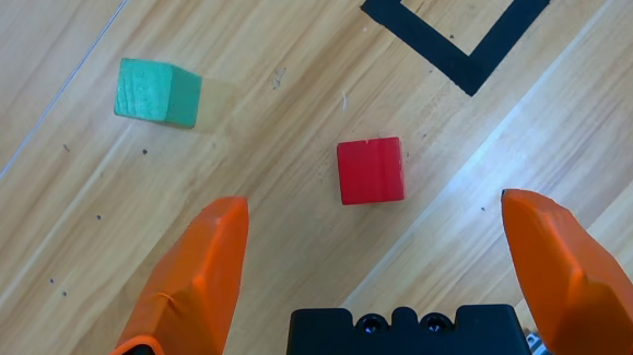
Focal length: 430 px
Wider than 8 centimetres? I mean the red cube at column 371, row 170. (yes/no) No.
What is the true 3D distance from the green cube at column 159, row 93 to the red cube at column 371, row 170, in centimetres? Roughly 15.4 centimetres.
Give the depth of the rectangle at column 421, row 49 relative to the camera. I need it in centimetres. Roughly 30.5 centimetres.
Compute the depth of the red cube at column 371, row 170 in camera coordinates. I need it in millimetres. Roughly 271 millimetres.
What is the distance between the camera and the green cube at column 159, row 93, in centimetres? Roughly 29.1 centimetres.
